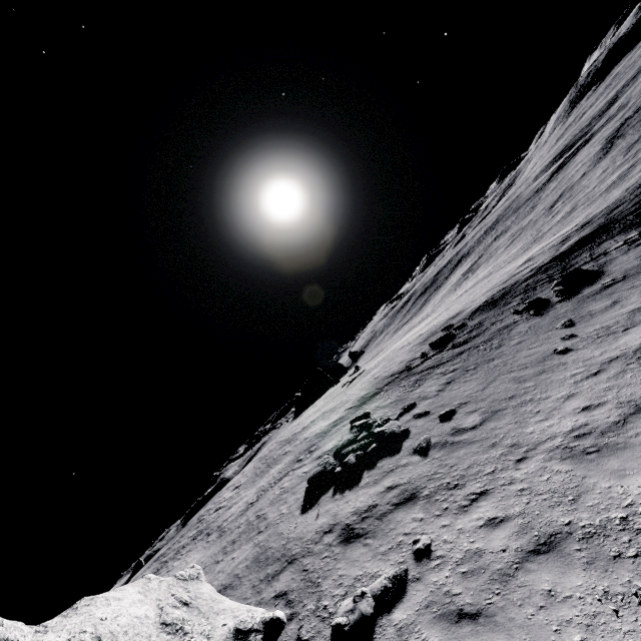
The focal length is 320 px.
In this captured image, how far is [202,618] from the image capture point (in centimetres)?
634

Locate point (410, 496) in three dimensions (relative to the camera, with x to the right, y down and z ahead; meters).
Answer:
(2.58, 5.07, 9.24)

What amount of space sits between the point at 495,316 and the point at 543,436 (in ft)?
50.7

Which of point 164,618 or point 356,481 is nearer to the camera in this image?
point 164,618

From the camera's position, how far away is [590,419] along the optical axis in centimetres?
780

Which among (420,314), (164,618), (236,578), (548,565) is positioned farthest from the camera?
(420,314)

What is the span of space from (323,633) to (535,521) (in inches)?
186

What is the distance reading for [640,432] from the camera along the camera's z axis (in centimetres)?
650

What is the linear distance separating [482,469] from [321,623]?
17.1 ft

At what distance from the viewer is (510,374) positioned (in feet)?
43.1

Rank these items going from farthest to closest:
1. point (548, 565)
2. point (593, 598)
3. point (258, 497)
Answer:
point (258, 497)
point (548, 565)
point (593, 598)

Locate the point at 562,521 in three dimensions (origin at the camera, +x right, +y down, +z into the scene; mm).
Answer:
(4269, 3544, 5656)

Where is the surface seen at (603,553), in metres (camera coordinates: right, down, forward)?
(4.21, 3.47, 4.77)

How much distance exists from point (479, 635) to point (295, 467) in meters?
15.9

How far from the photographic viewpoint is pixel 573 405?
28.8 ft

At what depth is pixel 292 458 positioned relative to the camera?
73.9 ft

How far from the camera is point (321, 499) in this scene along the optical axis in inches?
489

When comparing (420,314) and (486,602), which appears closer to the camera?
(486,602)

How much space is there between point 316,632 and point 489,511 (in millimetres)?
4357

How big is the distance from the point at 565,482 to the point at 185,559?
20713mm

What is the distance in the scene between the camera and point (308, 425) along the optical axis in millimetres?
30688

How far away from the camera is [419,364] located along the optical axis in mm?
23281

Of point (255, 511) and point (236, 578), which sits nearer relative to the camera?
point (236, 578)
